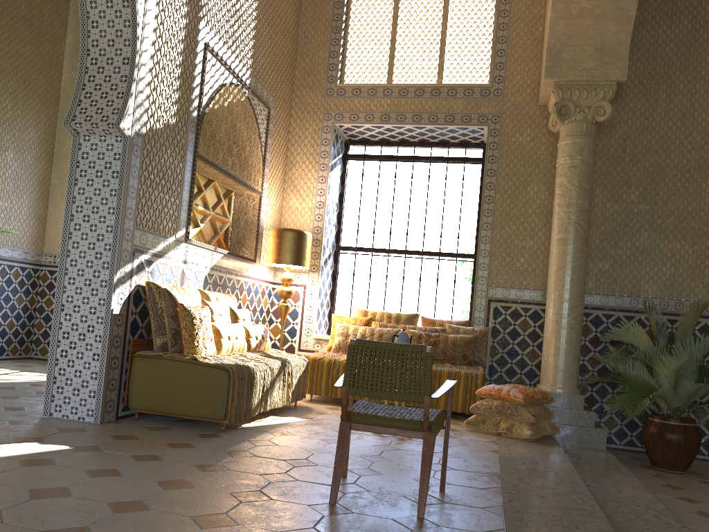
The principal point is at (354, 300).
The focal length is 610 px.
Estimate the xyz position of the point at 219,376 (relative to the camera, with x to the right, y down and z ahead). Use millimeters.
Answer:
(-1470, 827, 6657)

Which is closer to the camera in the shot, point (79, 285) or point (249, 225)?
point (79, 285)

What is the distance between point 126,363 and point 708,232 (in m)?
9.02

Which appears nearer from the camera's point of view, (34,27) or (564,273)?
(564,273)

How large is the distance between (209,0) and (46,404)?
5515 millimetres

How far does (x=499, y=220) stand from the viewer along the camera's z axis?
419 inches

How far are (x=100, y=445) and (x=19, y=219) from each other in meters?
8.13

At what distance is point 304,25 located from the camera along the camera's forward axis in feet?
38.2

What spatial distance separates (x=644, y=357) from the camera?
8.52 metres

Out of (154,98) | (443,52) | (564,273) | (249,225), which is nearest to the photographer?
(154,98)

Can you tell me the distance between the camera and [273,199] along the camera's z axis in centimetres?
1102

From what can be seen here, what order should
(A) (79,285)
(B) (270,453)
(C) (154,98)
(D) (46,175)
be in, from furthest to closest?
1. (D) (46,175)
2. (C) (154,98)
3. (A) (79,285)
4. (B) (270,453)

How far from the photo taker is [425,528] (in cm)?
409

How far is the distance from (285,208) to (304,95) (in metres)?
2.16

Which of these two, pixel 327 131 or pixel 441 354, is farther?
pixel 327 131

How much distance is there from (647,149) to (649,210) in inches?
40.7

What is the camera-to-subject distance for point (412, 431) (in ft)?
15.0

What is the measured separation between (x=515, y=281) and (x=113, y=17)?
7.18 meters

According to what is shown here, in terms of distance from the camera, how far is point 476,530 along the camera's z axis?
13.5ft

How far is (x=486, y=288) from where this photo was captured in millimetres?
10630

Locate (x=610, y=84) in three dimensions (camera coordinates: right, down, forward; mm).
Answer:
(3917, -3307, 9386)

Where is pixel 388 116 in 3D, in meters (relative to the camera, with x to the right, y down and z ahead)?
(0.61, -3.35, 11.18)

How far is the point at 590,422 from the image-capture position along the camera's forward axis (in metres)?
9.09
